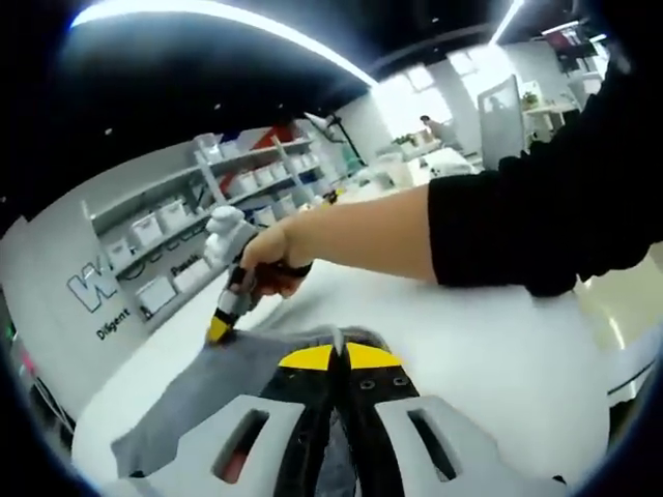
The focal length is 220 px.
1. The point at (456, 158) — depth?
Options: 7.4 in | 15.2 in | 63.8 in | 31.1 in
31.1 in
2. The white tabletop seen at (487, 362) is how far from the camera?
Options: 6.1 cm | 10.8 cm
10.8 cm
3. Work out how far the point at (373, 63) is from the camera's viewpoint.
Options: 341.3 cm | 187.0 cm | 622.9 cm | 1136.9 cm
341.3 cm
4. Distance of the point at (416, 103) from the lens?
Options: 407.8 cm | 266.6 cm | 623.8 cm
407.8 cm
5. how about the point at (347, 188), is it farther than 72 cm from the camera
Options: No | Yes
Yes
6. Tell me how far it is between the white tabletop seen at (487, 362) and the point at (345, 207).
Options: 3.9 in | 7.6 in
7.6 in
